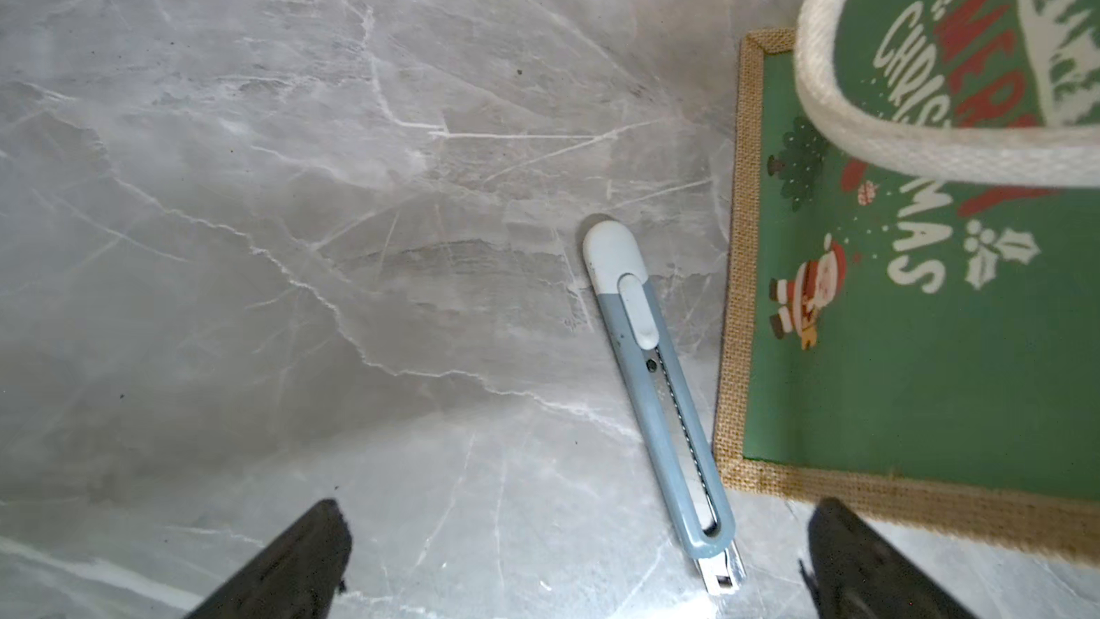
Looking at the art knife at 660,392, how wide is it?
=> 0.029 metres
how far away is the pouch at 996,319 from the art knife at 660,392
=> 0.125 metres
